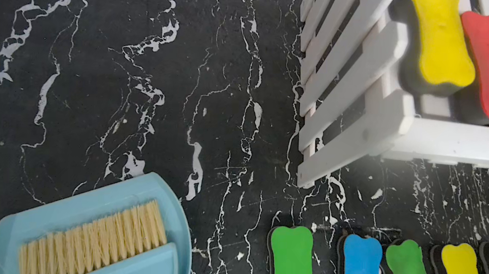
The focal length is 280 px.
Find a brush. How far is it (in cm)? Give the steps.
Pixel: (79, 248)
Endpoints: (80, 225), (97, 270)
Apparent span = √((97 - 80)² + (270 - 225)²) = 48 px
Real span ≈ 3.7 cm
Distance = focal length × real span / apparent span = 280 × 3.7 / 48 = 21.6 cm
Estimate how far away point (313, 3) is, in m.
0.307
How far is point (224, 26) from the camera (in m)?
0.317
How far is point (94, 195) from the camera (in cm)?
24.3
